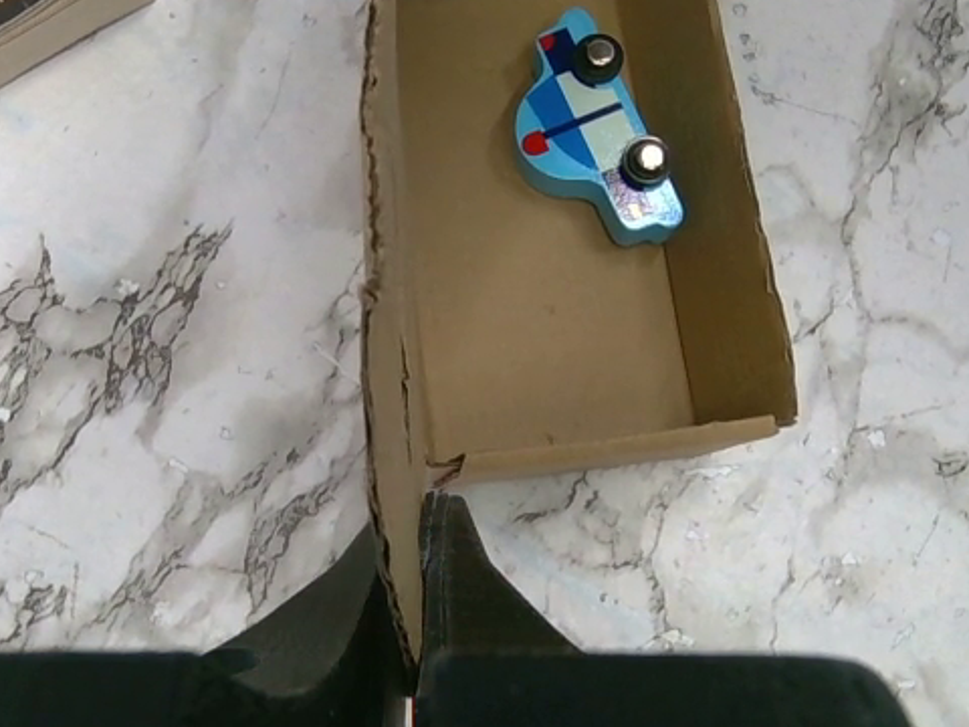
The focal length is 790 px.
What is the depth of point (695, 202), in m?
0.25
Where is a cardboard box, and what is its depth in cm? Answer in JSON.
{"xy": [529, 346], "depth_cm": 26.1}
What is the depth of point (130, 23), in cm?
26.4
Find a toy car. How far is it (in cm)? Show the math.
Position in the image: (584, 144)
Endpoints: (538, 36), (633, 244)
Apparent size = sqrt((633 - 538)^2 + (244 - 36)^2) = 229 px
True size ≈ 7.6 cm
Depth = focal length * true size / apparent size = 790 * 7.6 / 229 = 26.2 cm
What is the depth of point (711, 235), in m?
0.25
